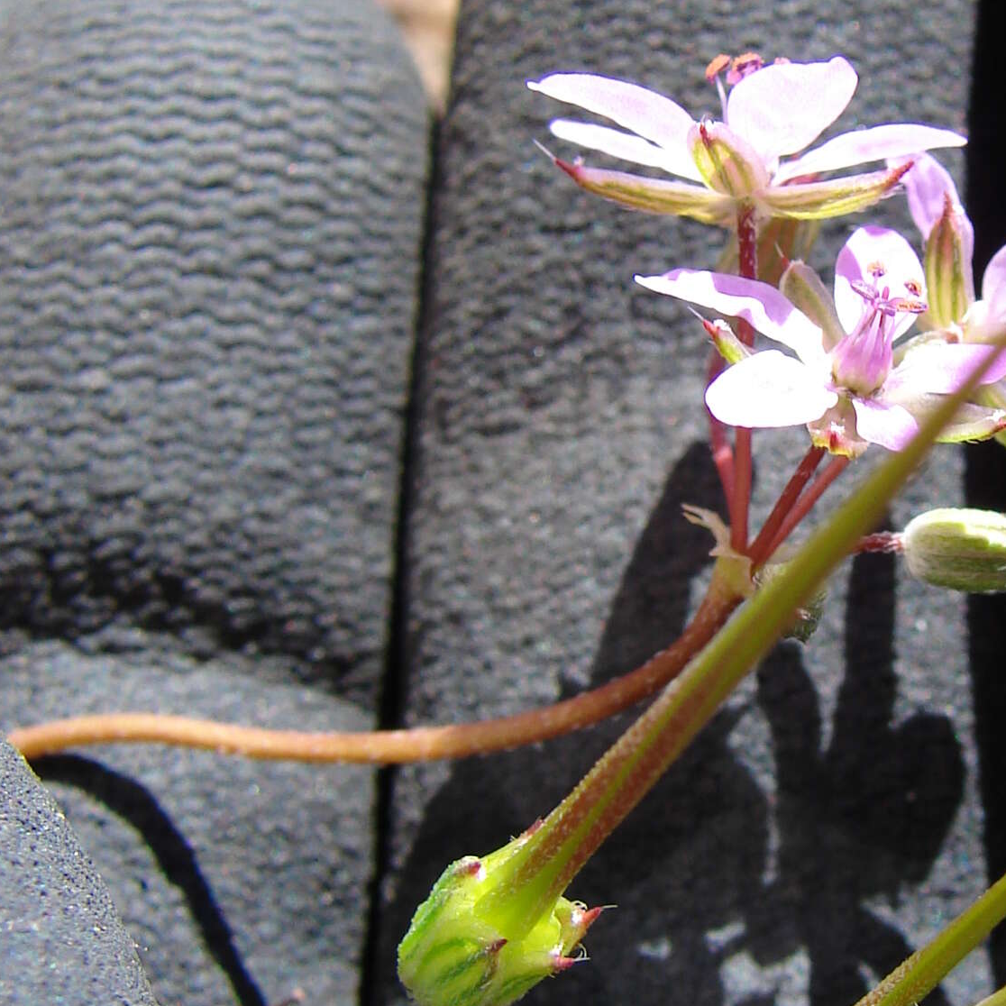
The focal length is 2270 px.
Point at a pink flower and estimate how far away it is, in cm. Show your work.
Pixel: (740, 145)
Edges: (553, 135), (959, 145)
Size in pixels = sqrt((959 - 553)**2 + (145 - 135)**2) = 406 px
Actual size ~ 1.3 cm
Distance from the camera = focal length * actual size / size in pixels = 2270 * 1.3 / 406 = 7.3 cm
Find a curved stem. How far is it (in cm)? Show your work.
Pixel: (385, 739)
Edges: (14, 749), (720, 627)
Size in pixels = sqrt((720 - 14)**2 + (749 - 627)**2) = 716 px
Actual size ~ 2.5 cm
Distance from the camera = focal length * actual size / size in pixels = 2270 * 2.5 / 716 = 7.9 cm
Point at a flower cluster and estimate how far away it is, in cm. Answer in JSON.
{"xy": [875, 288], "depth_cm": 7.2}
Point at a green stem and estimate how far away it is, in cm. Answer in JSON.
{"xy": [730, 655], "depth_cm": 6.0}
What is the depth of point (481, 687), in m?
0.088
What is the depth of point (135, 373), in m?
0.091
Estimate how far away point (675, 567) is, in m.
0.087
